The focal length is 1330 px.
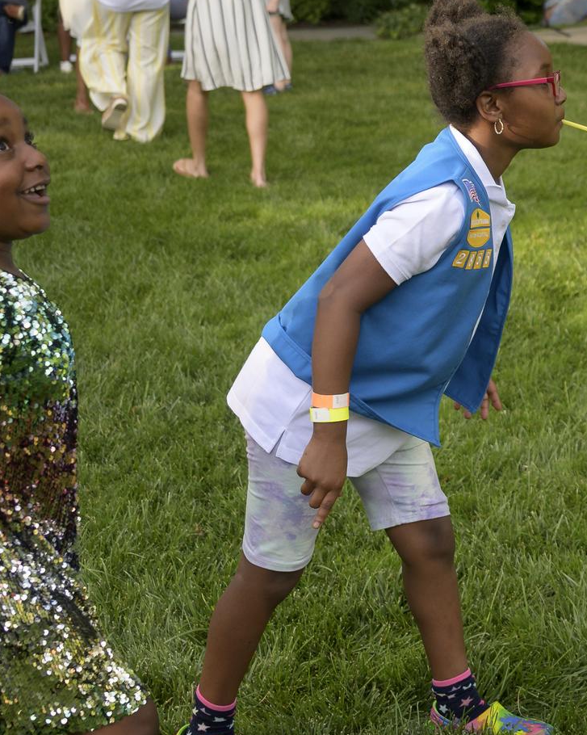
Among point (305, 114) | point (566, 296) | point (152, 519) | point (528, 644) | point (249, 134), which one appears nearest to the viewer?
point (528, 644)

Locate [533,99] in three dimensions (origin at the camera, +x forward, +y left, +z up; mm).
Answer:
(2367, -434, 484)

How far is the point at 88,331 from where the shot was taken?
5.27m

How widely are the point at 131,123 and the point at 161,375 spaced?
507 centimetres

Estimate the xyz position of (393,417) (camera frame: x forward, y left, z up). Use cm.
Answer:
(239, -18, -9)

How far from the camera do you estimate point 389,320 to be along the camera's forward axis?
236 cm

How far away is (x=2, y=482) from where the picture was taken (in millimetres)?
1952

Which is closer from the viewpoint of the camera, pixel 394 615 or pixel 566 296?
pixel 394 615

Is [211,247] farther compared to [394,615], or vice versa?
[211,247]

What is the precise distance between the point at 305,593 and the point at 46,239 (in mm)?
3719

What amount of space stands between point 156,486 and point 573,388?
1.55 meters

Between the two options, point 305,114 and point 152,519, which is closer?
point 152,519

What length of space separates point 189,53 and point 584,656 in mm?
5766

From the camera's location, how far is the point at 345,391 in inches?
87.7

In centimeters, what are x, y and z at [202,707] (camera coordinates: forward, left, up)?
(263, 18, -66)

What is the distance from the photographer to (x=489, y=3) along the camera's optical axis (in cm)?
1646

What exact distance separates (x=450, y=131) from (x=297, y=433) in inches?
24.4

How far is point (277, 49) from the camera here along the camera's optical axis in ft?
26.1

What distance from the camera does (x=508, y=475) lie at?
391 cm

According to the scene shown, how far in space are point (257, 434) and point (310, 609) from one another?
35.5 inches

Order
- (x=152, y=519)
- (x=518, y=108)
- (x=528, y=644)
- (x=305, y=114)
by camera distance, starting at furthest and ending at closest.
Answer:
1. (x=305, y=114)
2. (x=152, y=519)
3. (x=528, y=644)
4. (x=518, y=108)

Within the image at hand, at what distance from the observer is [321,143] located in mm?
9035

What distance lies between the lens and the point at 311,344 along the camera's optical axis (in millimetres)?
2401
